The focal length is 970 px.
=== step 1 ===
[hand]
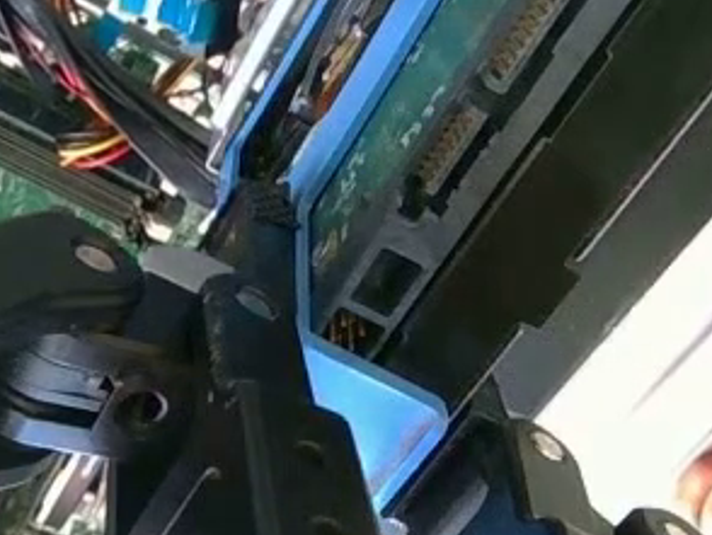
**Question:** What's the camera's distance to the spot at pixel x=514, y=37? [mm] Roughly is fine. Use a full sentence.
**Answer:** In this image, the depth of the spot at pixel x=514, y=37 is roughly 115 millimeters.

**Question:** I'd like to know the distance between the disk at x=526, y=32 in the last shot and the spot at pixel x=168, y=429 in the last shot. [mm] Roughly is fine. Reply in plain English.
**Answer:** Straight-line distance, the disk at x=526, y=32 in the last shot to the spot at pixel x=168, y=429 in the last shot: 62 millimeters.

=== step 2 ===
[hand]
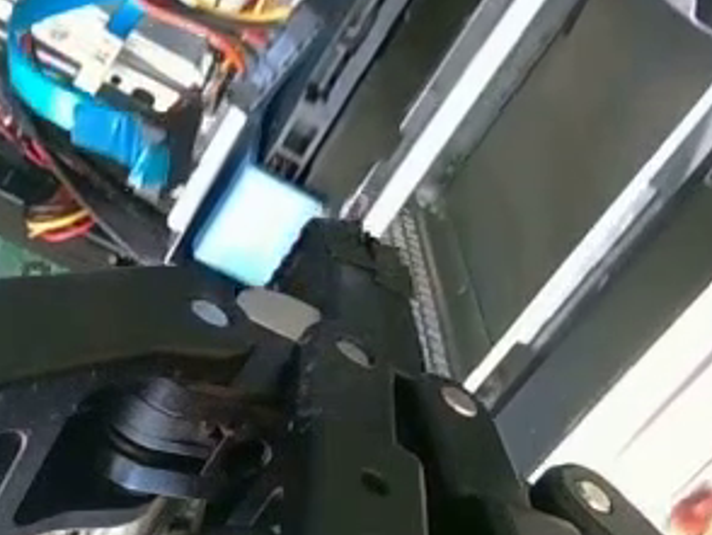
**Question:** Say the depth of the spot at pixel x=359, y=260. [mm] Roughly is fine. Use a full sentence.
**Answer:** The spot at pixel x=359, y=260 has a depth from the camera of 155 millimeters.

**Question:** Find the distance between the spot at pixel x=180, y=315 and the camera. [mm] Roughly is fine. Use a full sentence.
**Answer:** The spot at pixel x=180, y=315 appears at a camera distance of 112 millimeters.

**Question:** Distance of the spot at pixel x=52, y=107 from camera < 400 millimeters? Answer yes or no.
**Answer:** yes

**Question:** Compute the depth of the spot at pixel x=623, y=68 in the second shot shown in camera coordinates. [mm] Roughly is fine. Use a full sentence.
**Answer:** The distance from the camera to the spot at pixel x=623, y=68 in the second shot shown is 274 millimeters.

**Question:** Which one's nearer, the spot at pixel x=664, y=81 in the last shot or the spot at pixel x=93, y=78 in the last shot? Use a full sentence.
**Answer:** Between the spot at pixel x=93, y=78 in the last shot and the spot at pixel x=664, y=81 in the last shot, the nearer to the camera turns out to be the spot at pixel x=664, y=81 in the last shot.

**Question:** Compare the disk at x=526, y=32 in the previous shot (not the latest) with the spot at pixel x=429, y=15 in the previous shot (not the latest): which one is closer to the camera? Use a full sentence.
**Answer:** In the depth comparison of the disk at x=526, y=32 in the previous shot (not the latest) and the spot at pixel x=429, y=15 in the previous shot (not the latest), the closer one is the disk at x=526, y=32 in the previous shot (not the latest).

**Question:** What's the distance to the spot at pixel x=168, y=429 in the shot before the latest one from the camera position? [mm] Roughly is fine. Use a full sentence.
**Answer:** The spot at pixel x=168, y=429 in the shot before the latest one has a depth from the camera of 108 millimeters.

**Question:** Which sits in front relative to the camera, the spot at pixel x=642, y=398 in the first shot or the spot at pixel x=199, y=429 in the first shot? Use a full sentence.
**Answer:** Weighing the spot at pixel x=642, y=398 in the first shot against the spot at pixel x=199, y=429 in the first shot for camera distance, the nearer is the spot at pixel x=199, y=429 in the first shot.

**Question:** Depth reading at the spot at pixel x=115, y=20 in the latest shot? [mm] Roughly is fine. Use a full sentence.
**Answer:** The camera's distance to the spot at pixel x=115, y=20 in the latest shot comes out to 297 millimeters.

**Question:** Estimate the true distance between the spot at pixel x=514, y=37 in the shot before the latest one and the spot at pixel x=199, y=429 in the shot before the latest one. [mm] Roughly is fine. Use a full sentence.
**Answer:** Measured point to point, the spot at pixel x=514, y=37 in the shot before the latest one and the spot at pixel x=199, y=429 in the shot before the latest one are 58 millimeters apart.

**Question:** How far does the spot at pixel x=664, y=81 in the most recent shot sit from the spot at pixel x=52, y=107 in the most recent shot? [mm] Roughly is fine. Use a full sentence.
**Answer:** A string stretched from the spot at pixel x=52, y=107 in the most recent shot to the spot at pixel x=664, y=81 in the most recent shot would measure 144 millimeters.

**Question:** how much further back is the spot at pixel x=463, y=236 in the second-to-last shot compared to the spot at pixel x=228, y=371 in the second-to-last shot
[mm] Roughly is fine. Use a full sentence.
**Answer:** From the camera, the spot at pixel x=463, y=236 in the second-to-last shot is more distant than the spot at pixel x=228, y=371 in the second-to-last shot by 21 millimeters.

